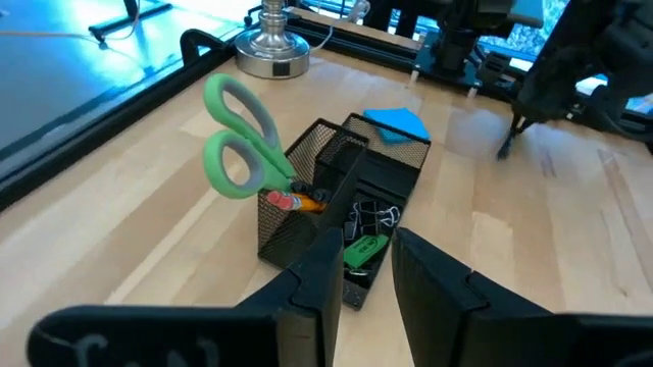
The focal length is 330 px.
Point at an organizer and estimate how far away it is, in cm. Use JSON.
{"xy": [289, 228], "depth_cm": 28.8}
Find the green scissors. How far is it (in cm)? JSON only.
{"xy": [257, 147], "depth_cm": 21.8}
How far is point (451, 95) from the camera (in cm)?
58.8
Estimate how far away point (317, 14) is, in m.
0.741
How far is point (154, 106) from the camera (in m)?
0.442
